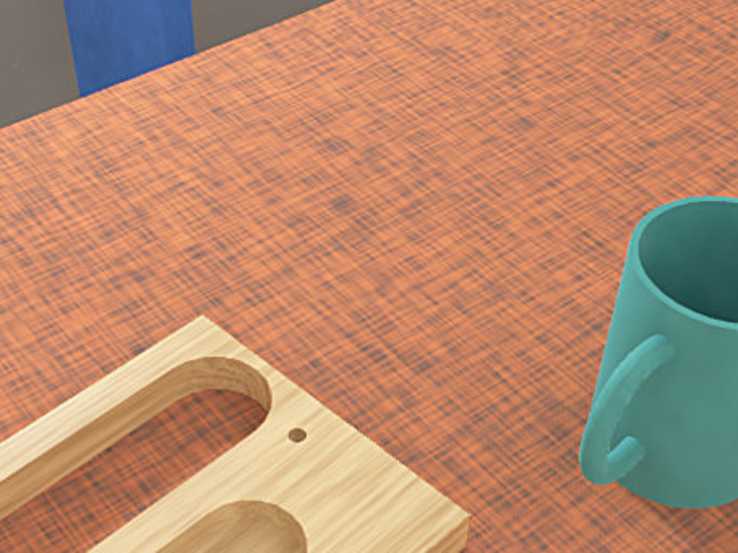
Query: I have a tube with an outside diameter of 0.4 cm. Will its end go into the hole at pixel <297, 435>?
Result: yep
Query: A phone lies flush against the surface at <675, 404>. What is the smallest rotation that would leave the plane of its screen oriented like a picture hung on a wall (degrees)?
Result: 0 degrees
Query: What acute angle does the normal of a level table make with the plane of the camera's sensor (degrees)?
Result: 42 degrees
